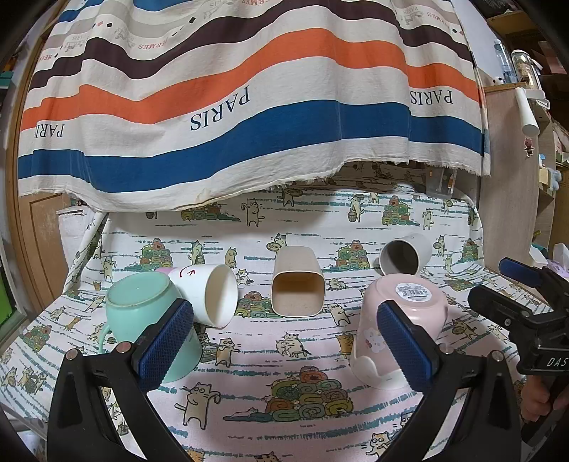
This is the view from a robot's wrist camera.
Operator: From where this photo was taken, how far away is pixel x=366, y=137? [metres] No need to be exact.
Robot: Roughly 0.34 metres.
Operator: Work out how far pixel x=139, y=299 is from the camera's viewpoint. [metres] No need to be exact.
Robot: It's roughly 0.15 metres from the lens.
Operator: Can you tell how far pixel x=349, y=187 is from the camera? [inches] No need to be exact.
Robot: Maybe 18 inches.
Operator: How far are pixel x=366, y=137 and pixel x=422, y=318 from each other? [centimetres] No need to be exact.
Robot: Best guess: 32 centimetres.
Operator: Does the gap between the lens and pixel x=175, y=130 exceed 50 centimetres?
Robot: no
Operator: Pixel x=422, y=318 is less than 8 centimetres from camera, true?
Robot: no
